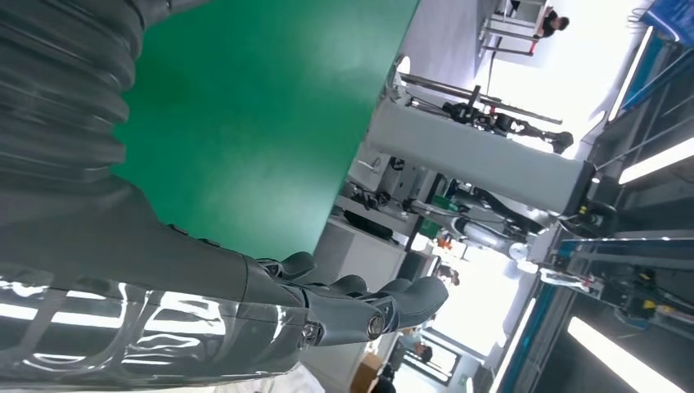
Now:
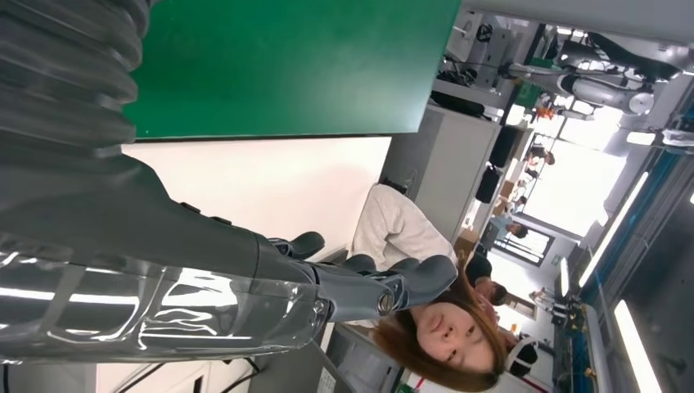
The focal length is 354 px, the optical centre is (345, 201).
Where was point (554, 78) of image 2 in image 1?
[449, 219]
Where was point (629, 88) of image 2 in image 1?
[509, 236]
